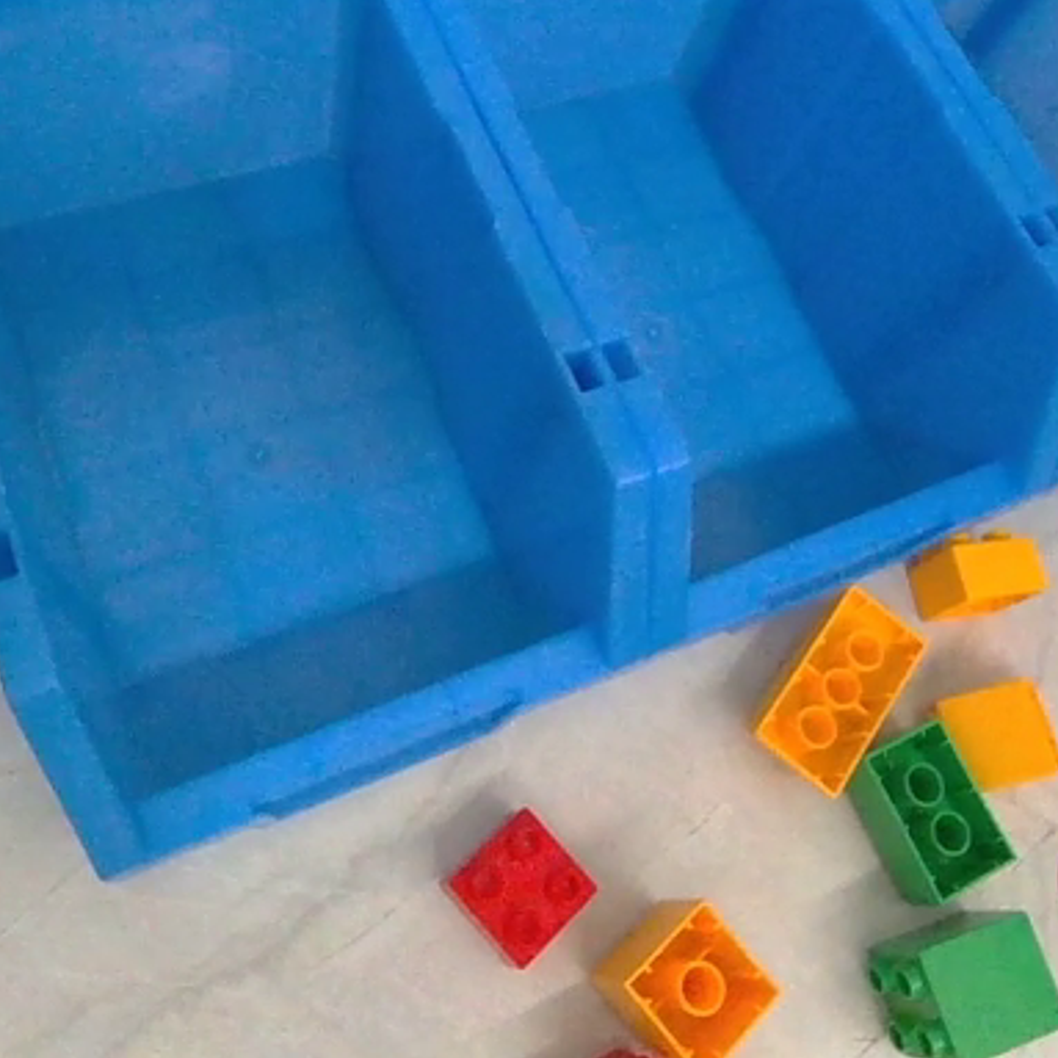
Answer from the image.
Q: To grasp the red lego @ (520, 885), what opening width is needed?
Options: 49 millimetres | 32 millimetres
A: 32 millimetres
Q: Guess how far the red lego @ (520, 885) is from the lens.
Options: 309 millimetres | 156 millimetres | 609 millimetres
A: 309 millimetres
